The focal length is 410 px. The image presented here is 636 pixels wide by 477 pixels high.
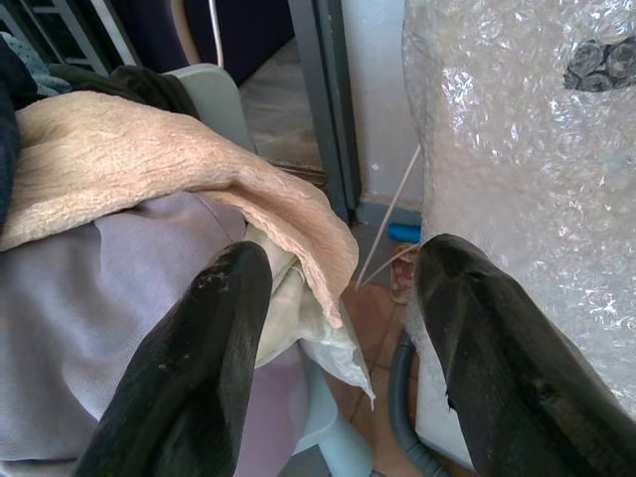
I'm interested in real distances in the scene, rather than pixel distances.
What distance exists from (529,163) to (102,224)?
0.687 feet

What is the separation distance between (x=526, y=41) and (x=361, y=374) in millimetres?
367

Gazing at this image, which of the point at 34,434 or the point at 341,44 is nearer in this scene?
the point at 34,434

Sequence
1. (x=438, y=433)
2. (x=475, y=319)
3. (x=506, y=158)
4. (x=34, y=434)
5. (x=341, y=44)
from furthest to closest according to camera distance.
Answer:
(x=341, y=44), (x=438, y=433), (x=506, y=158), (x=34, y=434), (x=475, y=319)

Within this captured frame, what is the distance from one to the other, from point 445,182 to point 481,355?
0.666 feet

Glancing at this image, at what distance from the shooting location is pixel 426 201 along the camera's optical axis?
0.956 feet

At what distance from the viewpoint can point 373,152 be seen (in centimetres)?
100.6

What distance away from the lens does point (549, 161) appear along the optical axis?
0.198 m

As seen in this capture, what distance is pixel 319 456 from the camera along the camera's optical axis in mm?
805

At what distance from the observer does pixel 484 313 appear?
0.069m

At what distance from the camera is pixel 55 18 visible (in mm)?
1097

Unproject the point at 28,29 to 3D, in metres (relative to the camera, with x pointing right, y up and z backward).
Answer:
(-0.798, 0.566, -1.107)

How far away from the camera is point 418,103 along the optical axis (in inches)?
10.35

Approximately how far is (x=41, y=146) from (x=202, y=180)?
92 mm

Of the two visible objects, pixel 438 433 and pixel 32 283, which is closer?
pixel 32 283

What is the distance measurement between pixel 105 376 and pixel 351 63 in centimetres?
84.7

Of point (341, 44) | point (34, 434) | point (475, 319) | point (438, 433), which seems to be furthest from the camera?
point (341, 44)

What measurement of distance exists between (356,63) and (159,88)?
0.536m

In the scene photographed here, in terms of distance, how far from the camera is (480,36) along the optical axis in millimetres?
190

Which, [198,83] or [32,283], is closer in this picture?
[32,283]

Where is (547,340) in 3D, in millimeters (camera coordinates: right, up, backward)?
(35, -16, -63)

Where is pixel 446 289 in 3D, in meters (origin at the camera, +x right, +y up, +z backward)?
(0.026, -0.011, -0.085)

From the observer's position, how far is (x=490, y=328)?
0.220 feet
